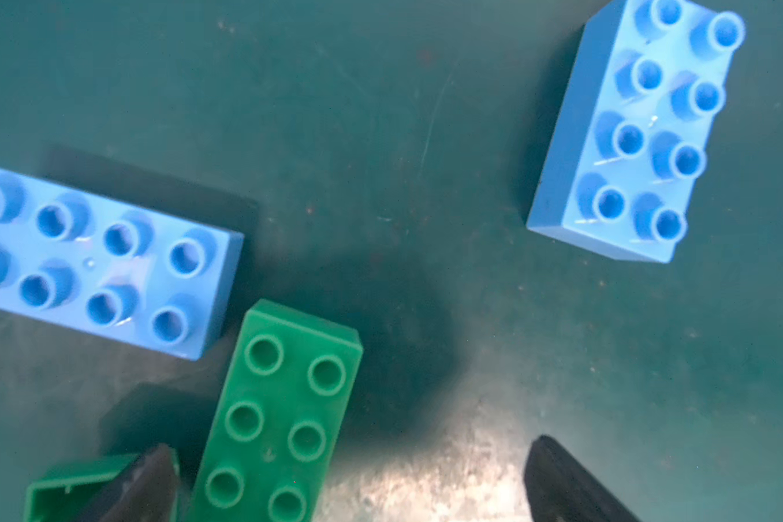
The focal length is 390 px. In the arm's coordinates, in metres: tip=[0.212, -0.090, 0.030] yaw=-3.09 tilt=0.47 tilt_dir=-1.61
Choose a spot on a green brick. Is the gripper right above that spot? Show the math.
Green brick: at (295, 359)
Where the gripper would land: (337, 444)
Error right in the picture ≈ -0.011 m
Error up in the picture ≈ 0.021 m
Picture right, in the arm's axes = (cos(yaw), sin(yaw)) = (cos(-3.09), sin(-3.09)) = (-0.999, -0.052)
Picture up, in the arm's axes = (-sin(yaw), cos(yaw)) = (0.052, -0.999)
Move = error right × picture right + error up × picture up = -0.011 × (-0.999, -0.052) + 0.021 × (0.052, -0.999) = (0.012, -0.020) m
New position = tip + move = (0.212, -0.090) + (0.012, -0.020) = (0.224, -0.110) m
Distance to move = √(0.012² + (-0.020)²) = 0.023 m
Lined up (within 0.02 m)? 0.023 ≥ 0.02, so no
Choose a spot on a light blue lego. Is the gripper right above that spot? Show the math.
Light blue lego: at (646, 88)
Where the gripper would land: (337, 444)
Error right in the picture ≈ 0.082 m
Error up in the picture ≈ 0.087 m
Picture right, in the arm's axes = (cos(yaw), sin(yaw)) = (cos(-3.09), sin(-3.09)) = (-0.999, -0.052)
Picture up, in the arm's axes = (-sin(yaw), cos(yaw)) = (0.052, -0.999)
Move = error right × picture right + error up × picture up = 0.082 × (-0.999, -0.052) + 0.087 × (0.052, -0.999) = (-0.077, -0.091) m
New position = tip + move = (0.212, -0.090) + (-0.077, -0.091) = (0.135, -0.181) m
Distance to move = √((-0.077)² + (-0.091)²) = 0.119 m
Lined up (within 0.02 m)? 0.119 ≥ 0.02, so no
